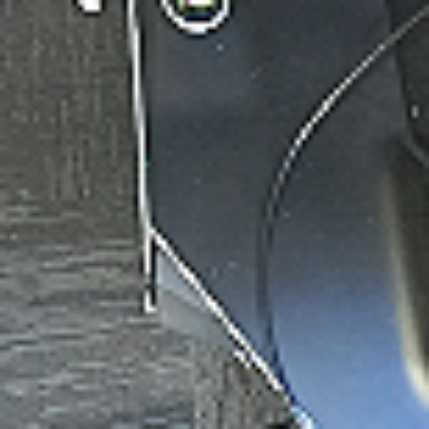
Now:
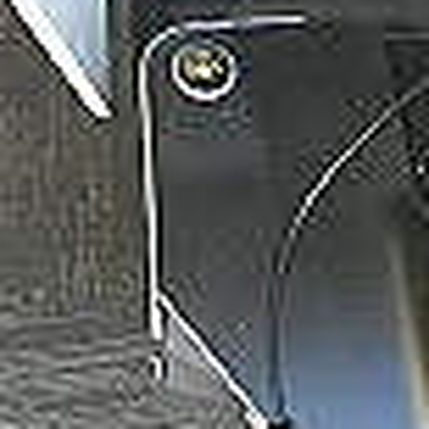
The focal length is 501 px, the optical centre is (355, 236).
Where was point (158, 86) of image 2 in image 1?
[147, 13]
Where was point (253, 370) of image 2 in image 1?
[242, 301]
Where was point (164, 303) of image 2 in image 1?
[159, 242]
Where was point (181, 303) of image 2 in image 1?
[175, 242]
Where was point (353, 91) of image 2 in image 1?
[349, 29]
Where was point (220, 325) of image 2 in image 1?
[212, 262]
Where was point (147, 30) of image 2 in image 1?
out of view
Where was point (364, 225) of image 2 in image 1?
[357, 165]
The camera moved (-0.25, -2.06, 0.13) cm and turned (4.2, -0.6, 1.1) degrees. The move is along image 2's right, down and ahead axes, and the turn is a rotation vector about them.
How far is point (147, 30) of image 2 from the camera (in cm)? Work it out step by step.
Match in image 1: out of view, so can't triangulate
Estimated depth: about 70.6 cm
